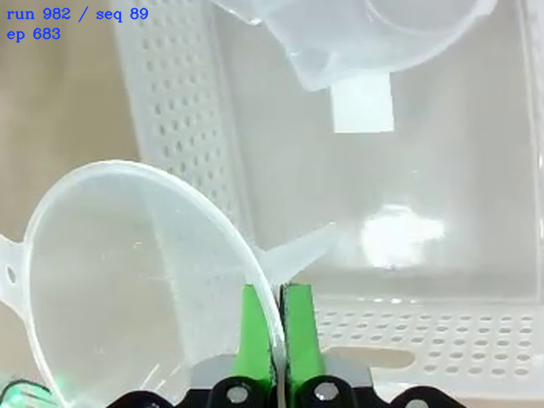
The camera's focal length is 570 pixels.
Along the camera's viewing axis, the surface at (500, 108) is 29cm out.
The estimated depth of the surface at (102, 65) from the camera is 39cm.
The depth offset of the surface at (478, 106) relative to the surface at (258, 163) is -7cm.
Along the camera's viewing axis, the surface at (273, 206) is 37cm out.
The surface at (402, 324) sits 33cm from the camera.
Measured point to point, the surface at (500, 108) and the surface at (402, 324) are 14cm apart.
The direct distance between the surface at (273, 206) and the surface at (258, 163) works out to 3cm.
